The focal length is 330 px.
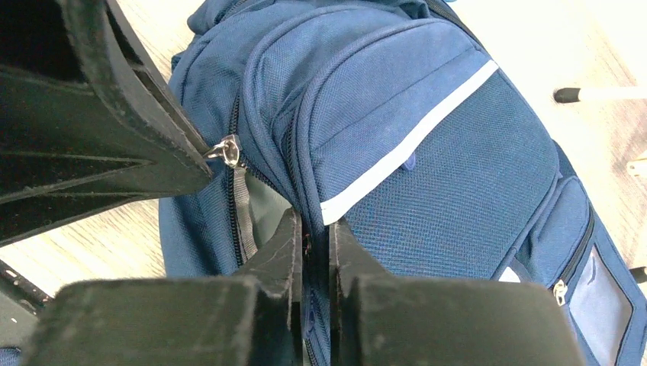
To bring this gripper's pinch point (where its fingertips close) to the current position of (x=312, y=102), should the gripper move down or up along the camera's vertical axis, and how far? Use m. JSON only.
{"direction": "up", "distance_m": 0.051}

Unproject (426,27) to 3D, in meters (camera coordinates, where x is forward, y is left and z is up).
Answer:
(0.200, -0.062, 0.096)

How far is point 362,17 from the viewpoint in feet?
0.622

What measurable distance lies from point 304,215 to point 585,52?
567 millimetres

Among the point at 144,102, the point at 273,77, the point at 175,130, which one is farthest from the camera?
the point at 273,77

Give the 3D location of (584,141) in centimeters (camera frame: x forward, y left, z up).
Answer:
(45.4, -36.0, 5.9)

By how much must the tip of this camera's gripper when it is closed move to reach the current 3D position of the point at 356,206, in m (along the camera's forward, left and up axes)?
(0.005, -0.018, 0.006)

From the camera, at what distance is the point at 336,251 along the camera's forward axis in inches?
3.85

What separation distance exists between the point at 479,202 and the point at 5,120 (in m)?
0.209

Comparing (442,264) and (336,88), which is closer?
(336,88)

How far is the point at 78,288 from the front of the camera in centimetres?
3.3

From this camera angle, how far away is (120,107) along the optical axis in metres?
0.065

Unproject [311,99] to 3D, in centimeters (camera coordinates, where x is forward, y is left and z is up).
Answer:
(13.9, 0.6, 3.6)

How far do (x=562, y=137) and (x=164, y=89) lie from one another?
49.7 cm

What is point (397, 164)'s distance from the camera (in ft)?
0.528

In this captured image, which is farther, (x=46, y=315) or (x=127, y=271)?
(x=127, y=271)

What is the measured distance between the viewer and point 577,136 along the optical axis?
450 millimetres

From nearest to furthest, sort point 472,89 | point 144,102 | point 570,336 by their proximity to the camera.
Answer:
point 570,336
point 144,102
point 472,89

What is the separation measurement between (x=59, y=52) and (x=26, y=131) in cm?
2.5

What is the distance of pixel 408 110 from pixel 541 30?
1.334 feet

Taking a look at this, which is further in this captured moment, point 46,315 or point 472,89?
point 472,89

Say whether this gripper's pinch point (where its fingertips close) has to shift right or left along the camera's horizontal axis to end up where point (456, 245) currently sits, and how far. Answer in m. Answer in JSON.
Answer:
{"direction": "right", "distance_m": 0.076}

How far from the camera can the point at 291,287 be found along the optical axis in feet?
0.274

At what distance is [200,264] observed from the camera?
15.3cm

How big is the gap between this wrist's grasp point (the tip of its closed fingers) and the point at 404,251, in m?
0.048

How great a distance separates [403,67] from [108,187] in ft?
0.492

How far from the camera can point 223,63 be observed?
155 mm
